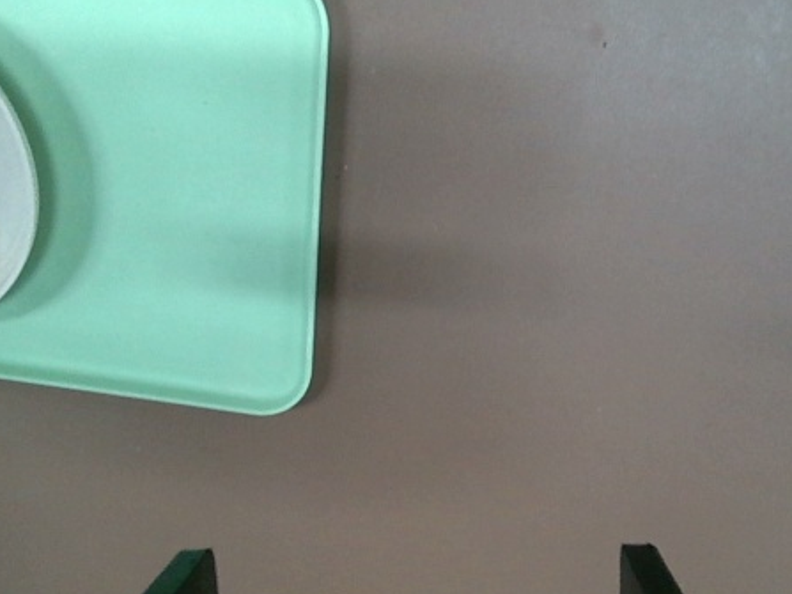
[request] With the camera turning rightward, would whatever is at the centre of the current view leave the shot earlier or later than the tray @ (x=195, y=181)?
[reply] Later
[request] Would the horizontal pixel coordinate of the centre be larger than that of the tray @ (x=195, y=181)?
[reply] Yes
